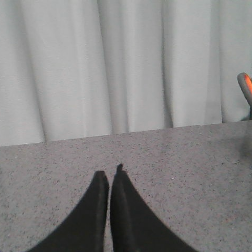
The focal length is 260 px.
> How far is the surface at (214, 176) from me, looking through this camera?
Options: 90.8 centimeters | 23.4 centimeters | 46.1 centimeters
46.1 centimeters
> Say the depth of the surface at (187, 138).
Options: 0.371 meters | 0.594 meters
0.594 meters
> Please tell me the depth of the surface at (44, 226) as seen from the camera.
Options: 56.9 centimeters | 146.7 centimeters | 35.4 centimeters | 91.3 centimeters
35.4 centimeters
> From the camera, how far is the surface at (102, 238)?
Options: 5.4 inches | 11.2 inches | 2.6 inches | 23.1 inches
2.6 inches
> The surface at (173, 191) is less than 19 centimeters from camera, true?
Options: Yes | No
No
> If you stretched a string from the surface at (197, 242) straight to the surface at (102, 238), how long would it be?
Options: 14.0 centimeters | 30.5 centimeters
30.5 centimeters
